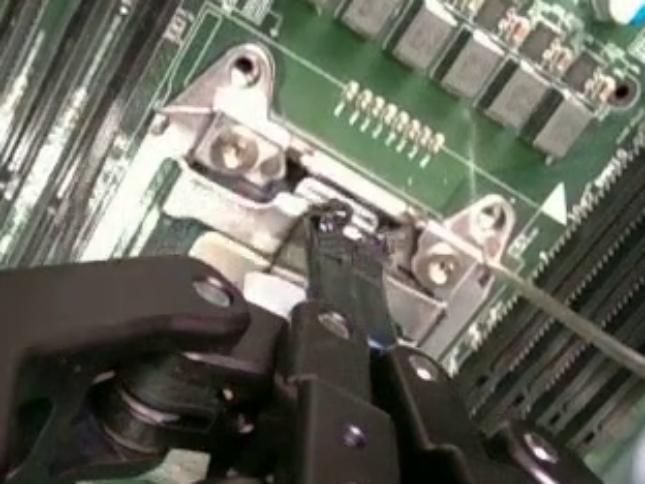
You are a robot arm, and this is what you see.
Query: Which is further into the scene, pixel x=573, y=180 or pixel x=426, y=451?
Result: Pixel x=573, y=180
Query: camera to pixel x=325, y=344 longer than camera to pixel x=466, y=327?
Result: No
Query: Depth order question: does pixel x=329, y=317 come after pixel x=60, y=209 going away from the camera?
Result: No
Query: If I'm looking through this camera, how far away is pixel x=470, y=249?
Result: 163 millimeters
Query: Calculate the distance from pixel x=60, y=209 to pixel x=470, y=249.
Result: 80 millimeters
